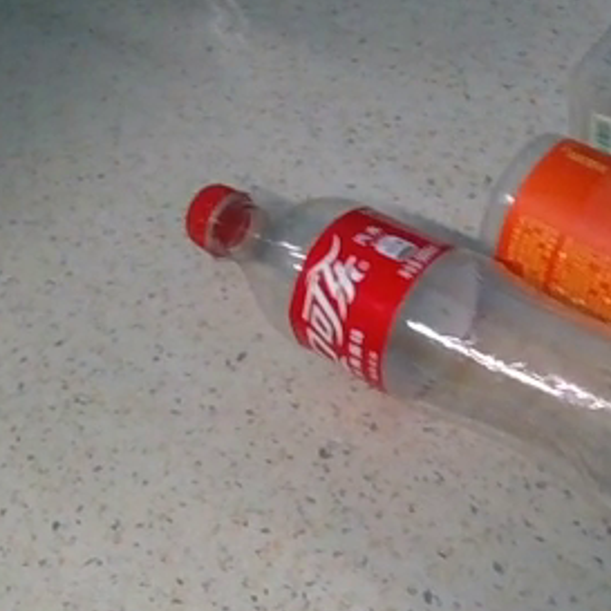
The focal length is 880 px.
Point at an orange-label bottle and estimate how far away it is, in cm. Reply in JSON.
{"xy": [603, 236], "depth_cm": 30.4}
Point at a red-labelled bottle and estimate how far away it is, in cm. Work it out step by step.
Position in the image: (419, 314)
Opposite edges: (431, 407), (497, 265)
Apparent size = √((497 − 431)² + (407 − 265)²) = 157 px
Real size ≈ 5.5 cm
Depth = focal length × real size ÷ apparent size = 880 × 5.5 ÷ 157 = 30.8 cm
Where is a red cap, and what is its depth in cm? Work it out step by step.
Position in the image: (220, 213)
Opposite edges: (203, 247), (232, 189)
Apparent size = √((232 − 203)² + (247 − 189)²) = 65 px
Real size ≈ 2.8 cm
Depth = focal length × real size ÷ apparent size = 880 × 2.8 ÷ 65 = 37.9 cm
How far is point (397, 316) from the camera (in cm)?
30.5
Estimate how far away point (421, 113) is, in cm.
44.5
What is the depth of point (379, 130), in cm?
44.5
